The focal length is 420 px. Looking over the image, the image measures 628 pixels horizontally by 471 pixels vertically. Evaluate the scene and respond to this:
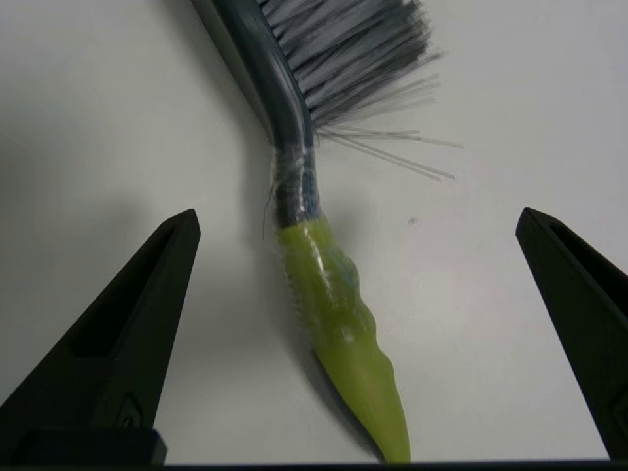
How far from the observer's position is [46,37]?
18.0 centimetres

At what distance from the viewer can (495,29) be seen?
0.677ft

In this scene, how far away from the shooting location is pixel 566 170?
207 millimetres

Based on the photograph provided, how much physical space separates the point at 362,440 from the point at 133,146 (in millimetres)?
163

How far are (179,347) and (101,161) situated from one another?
0.277 ft

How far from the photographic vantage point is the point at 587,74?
21.2cm

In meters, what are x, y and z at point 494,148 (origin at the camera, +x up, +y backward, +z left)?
(0.043, -0.203, -0.089)

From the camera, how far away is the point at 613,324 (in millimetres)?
78

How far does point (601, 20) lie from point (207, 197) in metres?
0.221

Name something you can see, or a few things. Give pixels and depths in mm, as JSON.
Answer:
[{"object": "lime-green handle", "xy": [339, 307], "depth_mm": 161}]

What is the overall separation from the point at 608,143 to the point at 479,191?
78 mm

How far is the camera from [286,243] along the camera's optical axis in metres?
0.159

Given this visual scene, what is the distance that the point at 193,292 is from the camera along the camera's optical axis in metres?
0.182

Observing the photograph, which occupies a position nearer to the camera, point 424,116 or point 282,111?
point 282,111

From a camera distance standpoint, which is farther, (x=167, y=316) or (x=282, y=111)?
(x=282, y=111)

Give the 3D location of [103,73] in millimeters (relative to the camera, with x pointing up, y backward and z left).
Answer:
(68, -182, 89)

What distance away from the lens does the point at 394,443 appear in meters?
0.167
